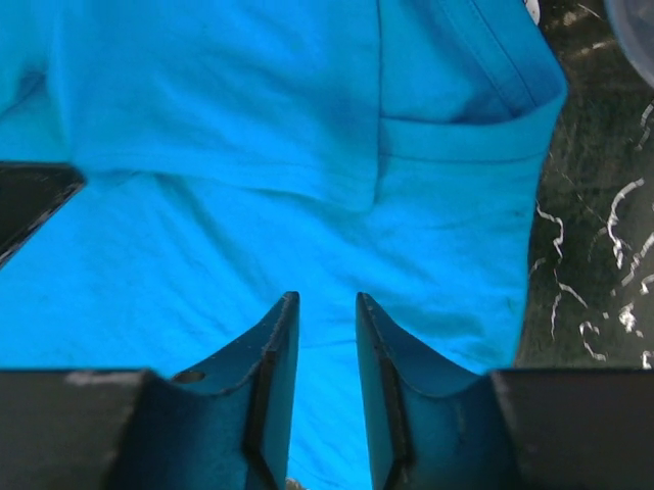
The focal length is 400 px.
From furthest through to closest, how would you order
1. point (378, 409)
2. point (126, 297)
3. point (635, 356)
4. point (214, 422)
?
point (126, 297)
point (635, 356)
point (378, 409)
point (214, 422)

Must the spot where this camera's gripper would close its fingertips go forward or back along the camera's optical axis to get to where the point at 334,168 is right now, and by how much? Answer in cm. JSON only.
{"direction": "forward", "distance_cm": 4.0}

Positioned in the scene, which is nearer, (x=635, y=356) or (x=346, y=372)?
(x=635, y=356)

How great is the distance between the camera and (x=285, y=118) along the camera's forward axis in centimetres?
18.9

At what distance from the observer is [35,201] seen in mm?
188

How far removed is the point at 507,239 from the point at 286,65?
0.423 feet

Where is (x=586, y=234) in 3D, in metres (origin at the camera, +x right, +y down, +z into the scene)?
(0.116, -0.007, 0.181)

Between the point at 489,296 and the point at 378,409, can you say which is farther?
the point at 489,296

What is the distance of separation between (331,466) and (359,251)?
18.2 cm

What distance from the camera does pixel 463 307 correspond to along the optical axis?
8.20 inches

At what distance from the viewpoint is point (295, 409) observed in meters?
0.284

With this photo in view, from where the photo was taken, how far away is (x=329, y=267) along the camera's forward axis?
226mm

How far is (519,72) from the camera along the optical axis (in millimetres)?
159

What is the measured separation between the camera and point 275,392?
3.31 inches

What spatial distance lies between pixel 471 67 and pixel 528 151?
0.042m

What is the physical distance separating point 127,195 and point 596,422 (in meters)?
0.270

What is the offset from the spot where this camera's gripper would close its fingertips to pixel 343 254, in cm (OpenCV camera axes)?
(0.9, -1.6, 7.0)

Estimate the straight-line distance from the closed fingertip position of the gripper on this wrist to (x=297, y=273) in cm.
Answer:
8.7

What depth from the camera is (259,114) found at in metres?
0.192

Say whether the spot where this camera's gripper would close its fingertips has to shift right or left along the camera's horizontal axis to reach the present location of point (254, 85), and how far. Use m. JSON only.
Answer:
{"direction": "left", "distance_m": 0.034}

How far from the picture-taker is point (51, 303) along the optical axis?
323 mm

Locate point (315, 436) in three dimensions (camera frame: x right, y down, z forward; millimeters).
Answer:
(-12, 136, 290)

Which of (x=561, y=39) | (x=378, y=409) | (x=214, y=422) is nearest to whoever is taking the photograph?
(x=214, y=422)

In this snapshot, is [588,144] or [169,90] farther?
[169,90]

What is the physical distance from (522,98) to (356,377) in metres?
0.181

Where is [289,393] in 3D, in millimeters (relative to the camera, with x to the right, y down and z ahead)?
(-12, 41, 113)

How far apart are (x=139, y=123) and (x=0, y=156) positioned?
0.464 feet
